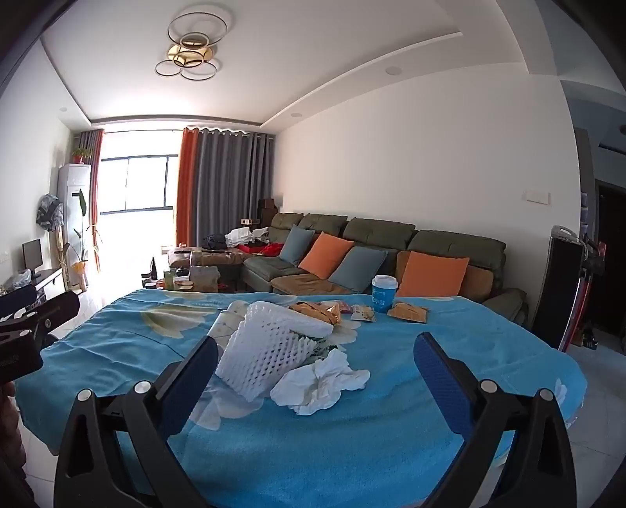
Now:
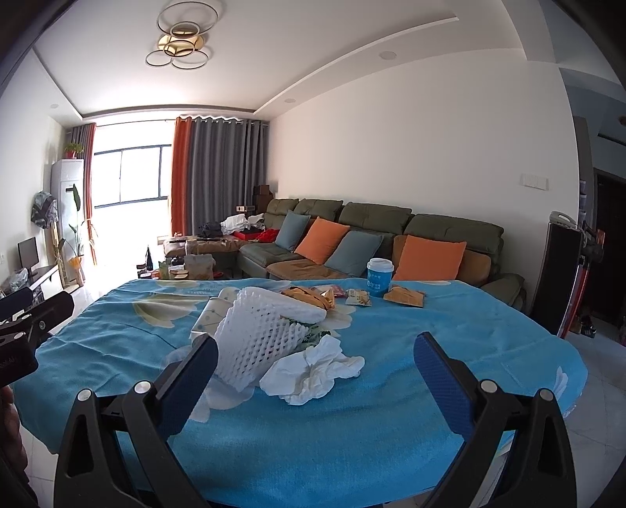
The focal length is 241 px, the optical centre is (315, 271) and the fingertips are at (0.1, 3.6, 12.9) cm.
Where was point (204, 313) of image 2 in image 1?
[215, 325]
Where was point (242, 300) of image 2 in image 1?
[253, 314]
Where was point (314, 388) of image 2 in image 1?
[322, 398]
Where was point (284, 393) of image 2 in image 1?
[293, 403]
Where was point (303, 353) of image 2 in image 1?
[312, 365]
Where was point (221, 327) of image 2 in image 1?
[233, 339]
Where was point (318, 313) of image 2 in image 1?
[326, 328]
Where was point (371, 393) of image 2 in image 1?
[376, 404]
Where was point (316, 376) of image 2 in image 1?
[324, 387]
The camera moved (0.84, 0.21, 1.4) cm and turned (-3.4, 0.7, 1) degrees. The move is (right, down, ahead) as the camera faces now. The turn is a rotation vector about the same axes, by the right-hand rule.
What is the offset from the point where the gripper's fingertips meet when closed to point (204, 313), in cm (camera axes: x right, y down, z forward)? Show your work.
Same point in image 1: (215, 325)
Lens distortion: too large to triangulate
Estimated depth ≈ 28.8 cm
Right of the camera ≈ -14.5 cm
Down from the camera ≈ 5.6 cm
From the fingertips = (right, down, depth) − fingertips = (-14.5, 5.6, 28.8) − (0.1, 3.6, 12.9) = (-14.6, 2.0, 15.9) cm
Between the fingers? no
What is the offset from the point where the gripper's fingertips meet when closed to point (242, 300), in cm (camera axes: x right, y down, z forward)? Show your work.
Same point in image 1: (253, 314)
Lens distortion: small
Corrected for the turn = (253, 314) rotated by (3.4, -0.7, -1) degrees = (251, 301)
Shift in x = 251 − 242 = 9 px, too small to triangulate
Estimated depth ≈ 30.3 cm
Right of the camera ≈ -9.4 cm
Down from the camera ≈ 3.8 cm
From the fingertips = (right, down, depth) − fingertips = (-9.4, 3.8, 30.3) − (0.1, 3.6, 12.9) = (-9.5, 0.2, 17.4) cm
Between the fingers? no
